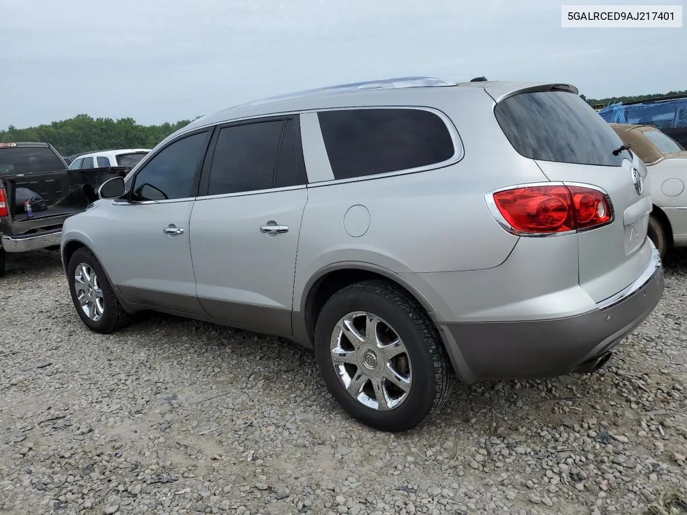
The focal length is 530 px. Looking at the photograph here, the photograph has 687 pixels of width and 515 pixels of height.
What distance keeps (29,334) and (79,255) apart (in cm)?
92

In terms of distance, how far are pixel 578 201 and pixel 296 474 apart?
5.98ft

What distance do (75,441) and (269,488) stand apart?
1.26 meters

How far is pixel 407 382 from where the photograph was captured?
105 inches

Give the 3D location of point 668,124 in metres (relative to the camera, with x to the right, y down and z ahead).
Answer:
(6.02, -2.47, 9.88)

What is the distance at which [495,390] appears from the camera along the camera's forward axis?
3.23 metres

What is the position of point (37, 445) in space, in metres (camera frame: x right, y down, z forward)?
(-1.71, 1.05, 2.98)

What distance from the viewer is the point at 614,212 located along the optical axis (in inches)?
95.7

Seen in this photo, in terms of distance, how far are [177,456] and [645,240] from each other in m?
2.76

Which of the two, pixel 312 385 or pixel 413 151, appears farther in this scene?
pixel 312 385

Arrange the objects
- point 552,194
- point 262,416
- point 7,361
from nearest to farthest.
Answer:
point 552,194 < point 262,416 < point 7,361

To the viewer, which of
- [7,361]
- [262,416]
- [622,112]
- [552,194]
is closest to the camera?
[552,194]

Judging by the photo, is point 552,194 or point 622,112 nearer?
point 552,194

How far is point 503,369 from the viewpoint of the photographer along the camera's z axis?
2455mm

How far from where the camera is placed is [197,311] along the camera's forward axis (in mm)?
3812

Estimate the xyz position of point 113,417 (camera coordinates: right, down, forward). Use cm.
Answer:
(-140, 97, 324)

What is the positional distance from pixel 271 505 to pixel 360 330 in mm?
949

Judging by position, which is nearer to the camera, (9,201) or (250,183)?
(250,183)

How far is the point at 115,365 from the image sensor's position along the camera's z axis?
4.03 meters

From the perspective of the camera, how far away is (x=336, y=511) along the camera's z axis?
2.34m

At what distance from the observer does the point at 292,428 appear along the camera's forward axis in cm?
301

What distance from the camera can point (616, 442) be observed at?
264cm

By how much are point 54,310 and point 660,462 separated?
5514 mm
